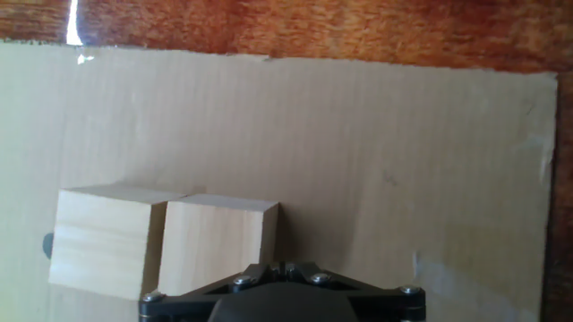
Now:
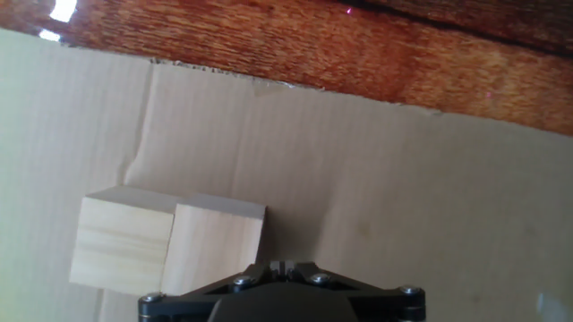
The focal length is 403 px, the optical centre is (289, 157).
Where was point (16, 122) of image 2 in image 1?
out of view
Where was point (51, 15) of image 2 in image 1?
out of view
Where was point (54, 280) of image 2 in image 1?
out of view
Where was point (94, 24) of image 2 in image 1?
out of view
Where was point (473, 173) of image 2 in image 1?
[331, 128]
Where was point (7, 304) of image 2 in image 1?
out of view
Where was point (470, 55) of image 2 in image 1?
out of view
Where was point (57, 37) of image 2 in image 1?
out of view
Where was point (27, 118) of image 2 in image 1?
out of view
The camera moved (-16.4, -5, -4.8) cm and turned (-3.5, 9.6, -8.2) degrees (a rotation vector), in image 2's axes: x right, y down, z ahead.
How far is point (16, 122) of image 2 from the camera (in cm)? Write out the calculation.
Same point in image 1: out of view, so can't triangulate
Estimated depth ≈ 32.0 cm
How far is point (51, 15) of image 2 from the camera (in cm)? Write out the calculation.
Same point in image 1: out of view, so can't triangulate
Estimated depth ≈ 32.0 cm
